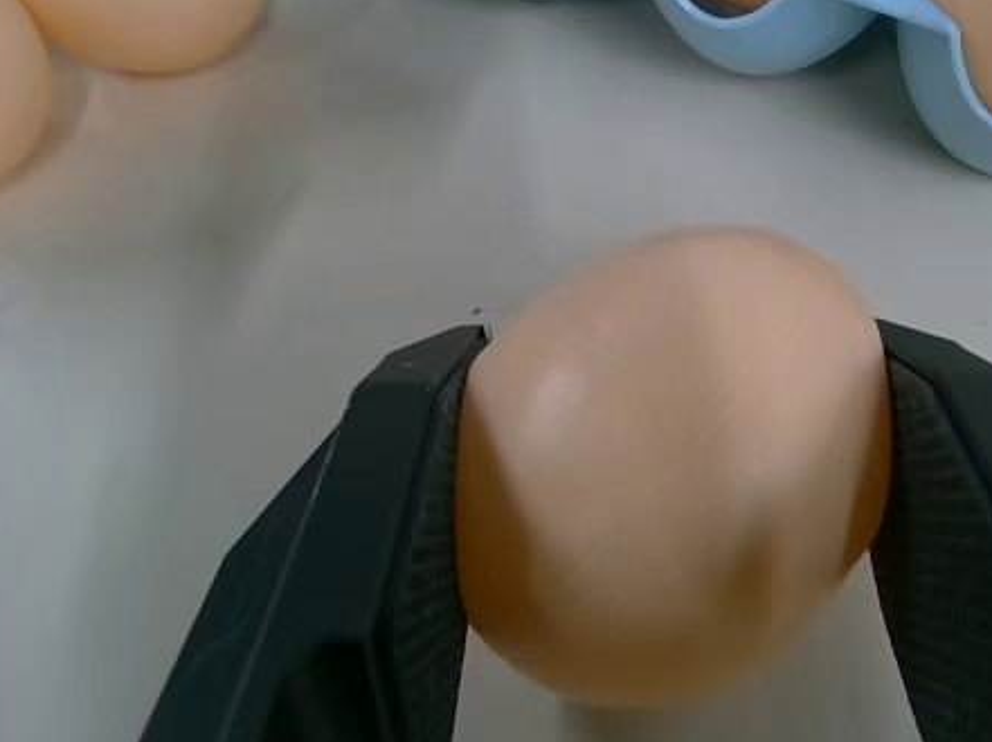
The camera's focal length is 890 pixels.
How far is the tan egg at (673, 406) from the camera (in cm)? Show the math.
Physical size ~ 4.3 cm
Endpoints: (673, 234), (673, 702)
Size in the image = 702 - 234 = 468 px
Depth = focal length * physical size / size in the image = 890 * 4.3 / 468 = 8.2 cm
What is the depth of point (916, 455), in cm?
7.9
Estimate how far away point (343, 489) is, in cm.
6.8
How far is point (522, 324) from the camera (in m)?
0.086
